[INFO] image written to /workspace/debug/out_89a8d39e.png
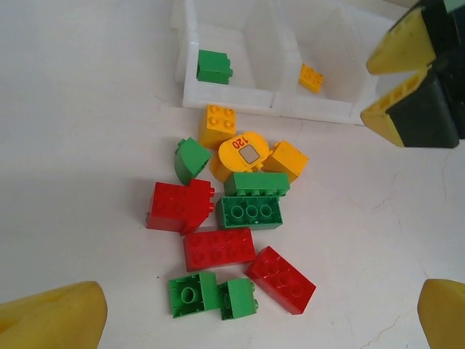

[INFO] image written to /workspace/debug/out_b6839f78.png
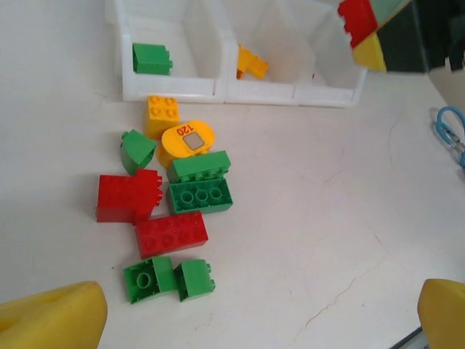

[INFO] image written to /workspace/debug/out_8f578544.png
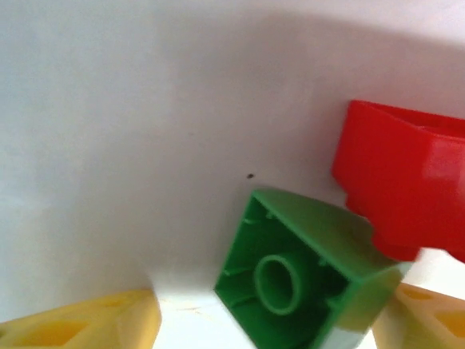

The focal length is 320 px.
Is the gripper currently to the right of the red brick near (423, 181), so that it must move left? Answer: No.
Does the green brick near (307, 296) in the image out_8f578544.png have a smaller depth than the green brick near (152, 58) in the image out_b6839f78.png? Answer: Yes.
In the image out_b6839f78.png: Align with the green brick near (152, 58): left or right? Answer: Left.
